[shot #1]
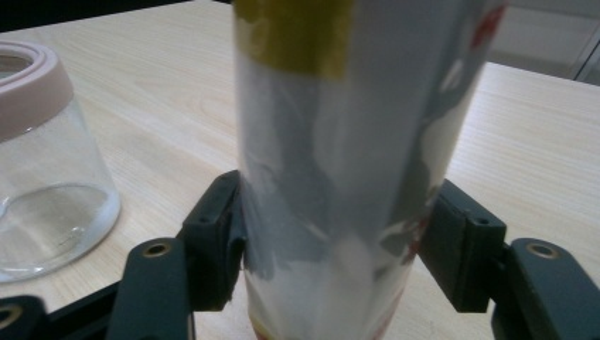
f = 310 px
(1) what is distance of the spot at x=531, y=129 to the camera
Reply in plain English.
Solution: The camera is 0.279 metres from the spot at x=531, y=129.
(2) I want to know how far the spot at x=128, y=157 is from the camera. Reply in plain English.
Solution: Roughly 0.231 metres.
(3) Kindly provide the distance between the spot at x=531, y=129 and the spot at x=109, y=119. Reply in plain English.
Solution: approx 0.379 metres
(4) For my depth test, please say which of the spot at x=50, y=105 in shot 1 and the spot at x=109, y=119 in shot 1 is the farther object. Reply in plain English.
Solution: Probably the spot at x=109, y=119 in shot 1.
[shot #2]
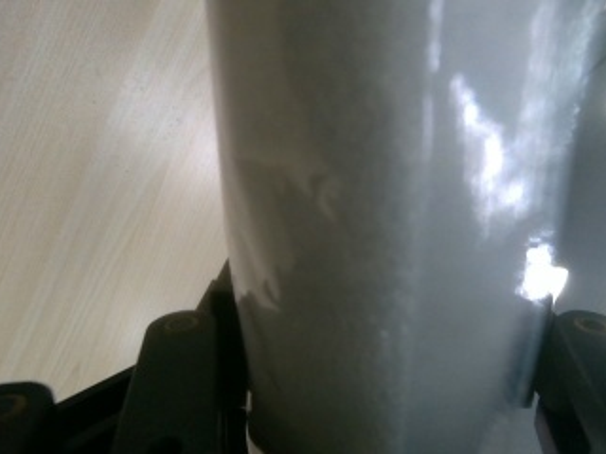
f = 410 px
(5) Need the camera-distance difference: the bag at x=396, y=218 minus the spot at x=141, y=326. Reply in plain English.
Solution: Looks like -0.275 metres.
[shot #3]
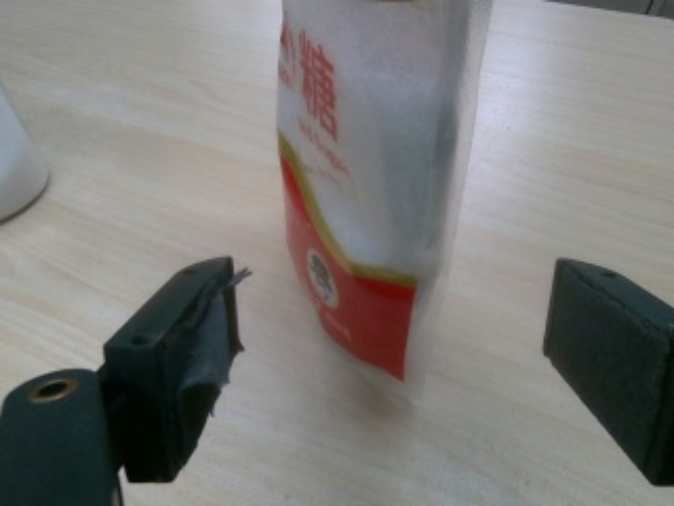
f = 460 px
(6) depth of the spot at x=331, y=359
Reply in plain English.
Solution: Roughly 0.182 metres from the viewpoint.
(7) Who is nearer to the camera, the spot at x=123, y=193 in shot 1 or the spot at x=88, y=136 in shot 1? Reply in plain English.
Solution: The spot at x=88, y=136 in shot 1 is the nearer one.
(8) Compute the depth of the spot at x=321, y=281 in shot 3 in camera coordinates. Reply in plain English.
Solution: 0.162 metres from the camera.
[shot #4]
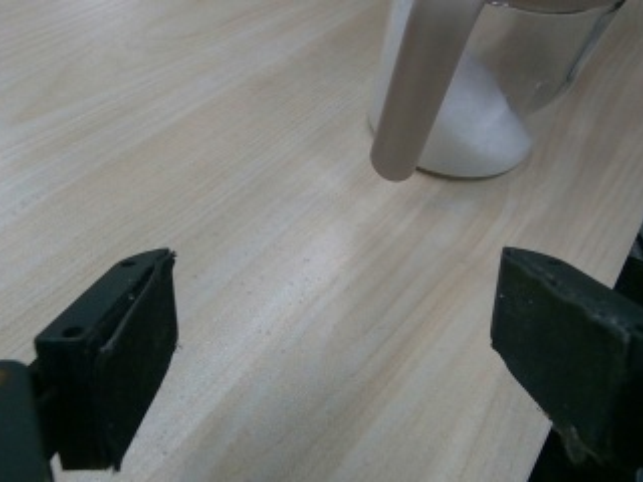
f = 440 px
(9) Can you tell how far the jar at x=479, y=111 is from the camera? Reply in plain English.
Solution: Roughly 0.169 metres from the viewpoint.
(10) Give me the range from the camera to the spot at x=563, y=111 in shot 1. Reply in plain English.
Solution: Around 0.308 metres.
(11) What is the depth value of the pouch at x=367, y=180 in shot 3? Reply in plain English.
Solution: Estimated at 0.114 metres.
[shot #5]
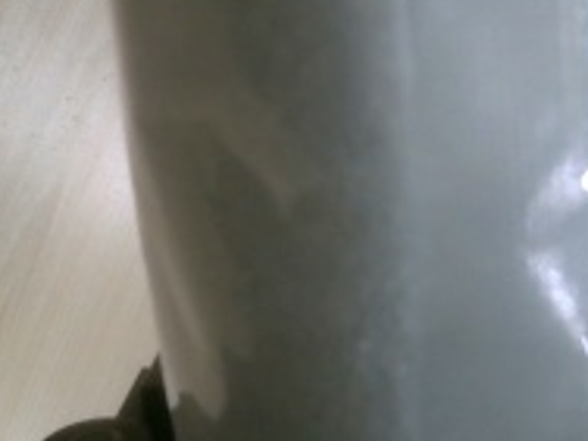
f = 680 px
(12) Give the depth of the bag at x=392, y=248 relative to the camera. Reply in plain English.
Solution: About 0.058 metres from the camera.
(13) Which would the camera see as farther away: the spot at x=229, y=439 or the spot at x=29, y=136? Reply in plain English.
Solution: The spot at x=29, y=136, I'd say.
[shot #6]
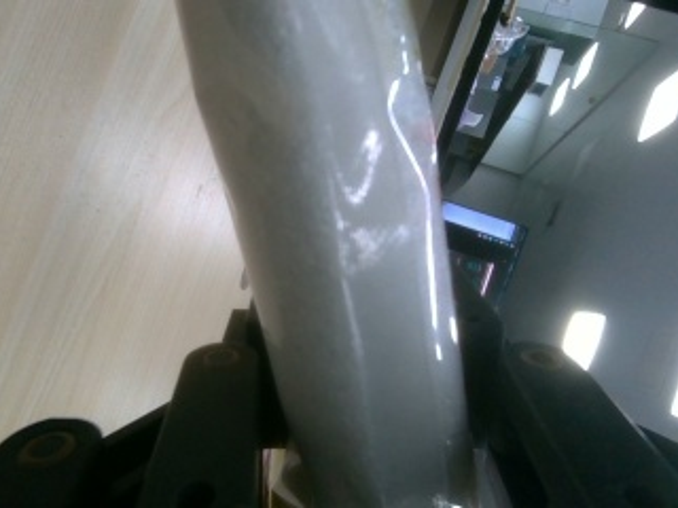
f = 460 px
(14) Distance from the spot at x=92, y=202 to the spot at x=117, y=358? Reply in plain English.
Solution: Estimated: 0.132 metres.
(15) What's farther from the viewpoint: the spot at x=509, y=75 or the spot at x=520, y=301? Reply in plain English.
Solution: I think the spot at x=520, y=301.
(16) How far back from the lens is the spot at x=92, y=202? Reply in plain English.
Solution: Looks like 0.231 metres.
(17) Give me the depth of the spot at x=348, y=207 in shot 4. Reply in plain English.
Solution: About 0.180 metres.
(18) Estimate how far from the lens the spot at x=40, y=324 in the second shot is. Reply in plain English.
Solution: Its depth is about 0.221 metres.
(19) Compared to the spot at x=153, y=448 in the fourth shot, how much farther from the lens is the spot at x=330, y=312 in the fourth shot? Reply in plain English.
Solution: Something like 0.032 metres.
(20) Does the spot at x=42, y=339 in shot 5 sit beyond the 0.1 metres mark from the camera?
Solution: yes
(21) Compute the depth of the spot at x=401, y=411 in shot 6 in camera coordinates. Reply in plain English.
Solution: Estimated at 0.067 metres.
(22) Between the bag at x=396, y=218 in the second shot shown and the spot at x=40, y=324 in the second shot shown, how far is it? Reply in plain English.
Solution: Estimated: 0.228 metres.
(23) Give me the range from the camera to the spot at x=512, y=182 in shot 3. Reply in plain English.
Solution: I'd estimate 0.260 metres.
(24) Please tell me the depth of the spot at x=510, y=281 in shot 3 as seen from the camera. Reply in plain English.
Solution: About 0.209 metres.
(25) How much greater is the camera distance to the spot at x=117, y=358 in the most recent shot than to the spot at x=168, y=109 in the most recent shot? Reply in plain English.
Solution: 0.045 metres.
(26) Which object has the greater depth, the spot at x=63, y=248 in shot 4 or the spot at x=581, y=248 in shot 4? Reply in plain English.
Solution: Farther: the spot at x=581, y=248 in shot 4
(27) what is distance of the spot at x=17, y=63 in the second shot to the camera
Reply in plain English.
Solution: Close to 0.154 metres.
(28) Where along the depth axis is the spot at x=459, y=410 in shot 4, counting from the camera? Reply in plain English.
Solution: Looks like 0.137 metres.
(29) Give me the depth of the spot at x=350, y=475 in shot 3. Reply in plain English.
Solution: 0.151 metres.
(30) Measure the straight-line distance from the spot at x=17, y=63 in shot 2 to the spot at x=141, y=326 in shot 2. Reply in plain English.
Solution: About 0.229 metres apart.
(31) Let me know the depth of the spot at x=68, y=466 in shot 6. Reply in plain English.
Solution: Looks like 0.053 metres.
